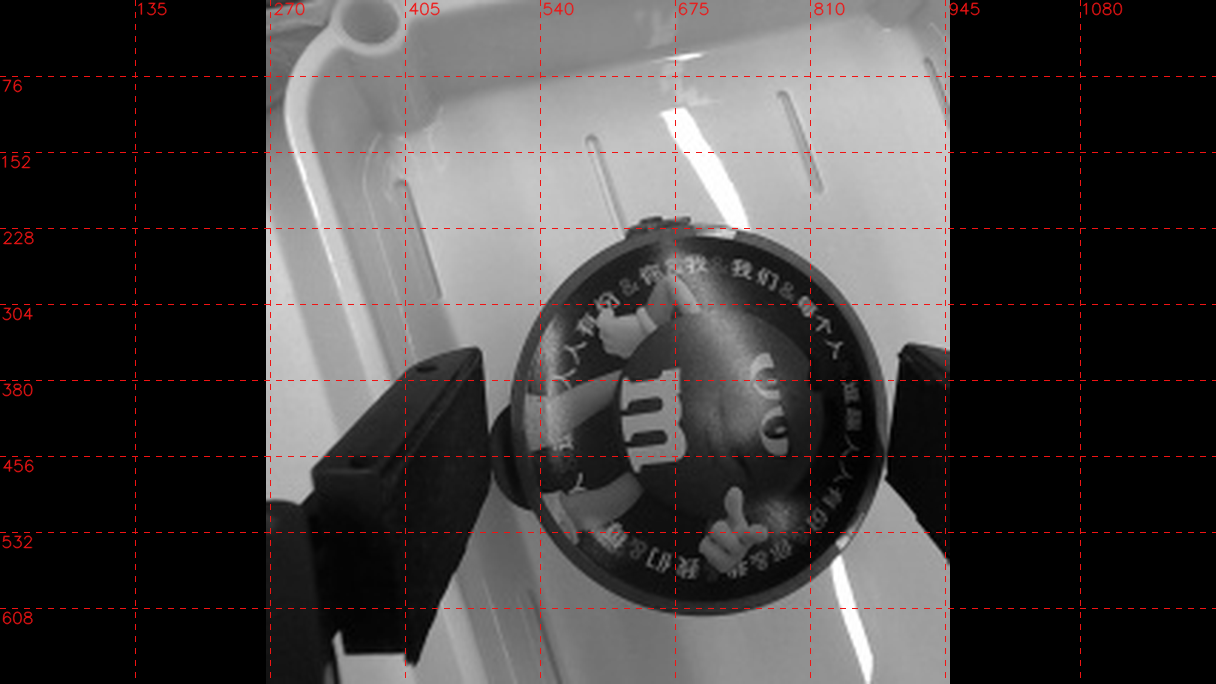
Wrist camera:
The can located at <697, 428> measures 6 centimeters across.
